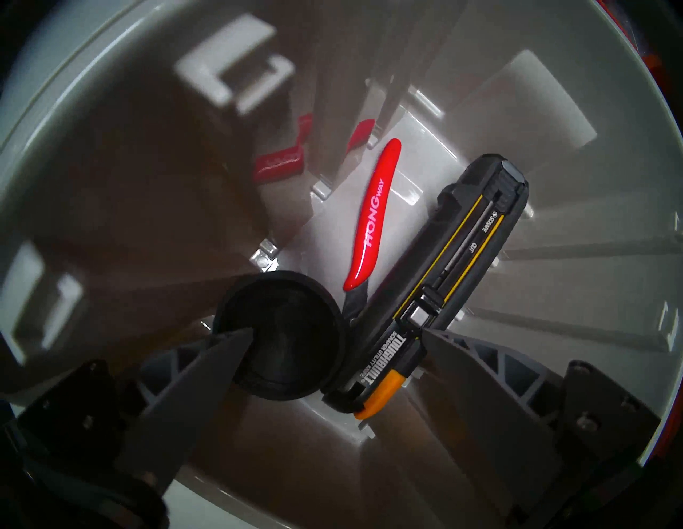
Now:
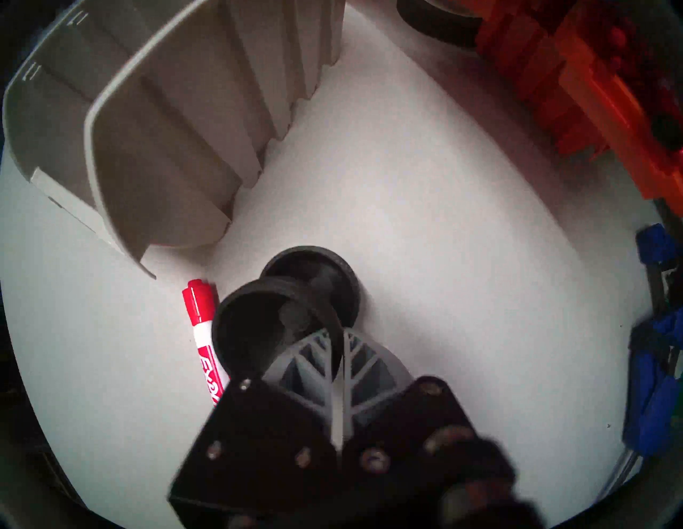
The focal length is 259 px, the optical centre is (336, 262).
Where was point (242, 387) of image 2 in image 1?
on the gripper
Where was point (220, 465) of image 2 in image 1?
on the gripper
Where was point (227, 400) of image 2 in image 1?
on the gripper
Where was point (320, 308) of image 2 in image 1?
moved
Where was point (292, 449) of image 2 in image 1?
on the gripper
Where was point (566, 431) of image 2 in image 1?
out of view
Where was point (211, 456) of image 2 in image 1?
on the gripper
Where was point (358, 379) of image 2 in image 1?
on the gripper
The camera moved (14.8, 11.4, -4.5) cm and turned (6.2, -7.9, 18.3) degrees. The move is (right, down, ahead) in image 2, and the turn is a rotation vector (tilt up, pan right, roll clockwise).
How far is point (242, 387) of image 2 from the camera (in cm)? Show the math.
In image 1: it moves with the camera, so can't triangulate
Depth ≈ 7.6 cm
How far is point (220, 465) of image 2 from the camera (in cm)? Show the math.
In image 1: it moves with the camera, so can't triangulate
Depth ≈ 4.9 cm
